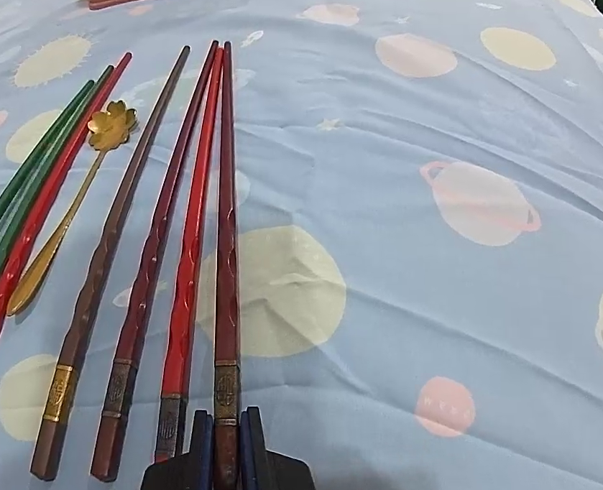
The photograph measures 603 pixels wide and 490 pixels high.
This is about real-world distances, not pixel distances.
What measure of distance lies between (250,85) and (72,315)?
144 mm

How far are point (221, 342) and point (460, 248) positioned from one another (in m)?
0.09

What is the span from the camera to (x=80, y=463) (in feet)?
0.39

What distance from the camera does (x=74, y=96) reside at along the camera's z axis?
0.23 metres

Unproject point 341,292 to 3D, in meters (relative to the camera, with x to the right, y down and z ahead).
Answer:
(0.014, 0.016, 0.151)

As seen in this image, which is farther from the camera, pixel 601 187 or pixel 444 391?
pixel 601 187

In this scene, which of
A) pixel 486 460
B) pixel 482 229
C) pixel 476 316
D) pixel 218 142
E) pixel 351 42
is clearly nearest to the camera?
pixel 486 460

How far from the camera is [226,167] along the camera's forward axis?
185mm

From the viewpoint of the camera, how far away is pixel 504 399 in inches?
5.06

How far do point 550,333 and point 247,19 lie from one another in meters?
0.25

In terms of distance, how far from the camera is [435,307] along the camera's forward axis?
0.15 m

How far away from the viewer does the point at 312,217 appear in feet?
0.56

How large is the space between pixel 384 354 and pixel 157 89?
183mm

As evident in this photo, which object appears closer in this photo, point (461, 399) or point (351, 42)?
point (461, 399)

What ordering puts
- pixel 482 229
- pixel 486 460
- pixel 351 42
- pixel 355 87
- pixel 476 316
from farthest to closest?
pixel 351 42 → pixel 355 87 → pixel 482 229 → pixel 476 316 → pixel 486 460

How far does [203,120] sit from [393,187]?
96 mm

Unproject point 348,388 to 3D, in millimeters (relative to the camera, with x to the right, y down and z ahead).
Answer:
(15, 43, 132)

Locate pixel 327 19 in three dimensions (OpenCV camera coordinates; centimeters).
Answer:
(2.2, -14.7, 26.4)

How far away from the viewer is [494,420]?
0.409 feet

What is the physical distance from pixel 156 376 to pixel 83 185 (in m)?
0.10

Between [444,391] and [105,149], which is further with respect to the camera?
[105,149]

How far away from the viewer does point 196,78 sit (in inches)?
9.06

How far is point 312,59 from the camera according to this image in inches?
9.23
